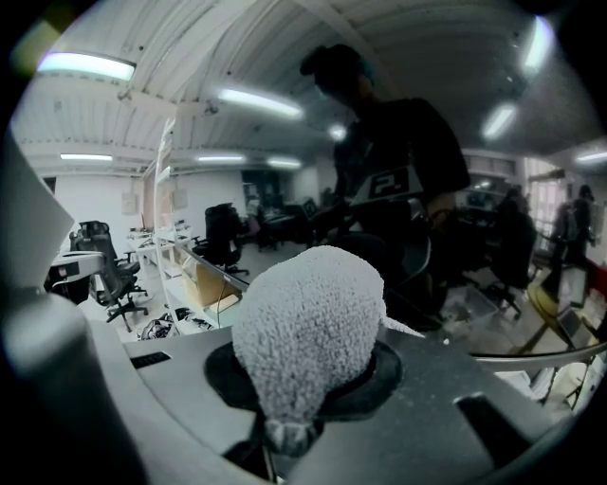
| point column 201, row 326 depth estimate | 97.0 cm |
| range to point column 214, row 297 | 73.3 cm |
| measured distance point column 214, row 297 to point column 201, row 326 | 58.8 cm |
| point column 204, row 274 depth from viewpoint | 67.2 cm |
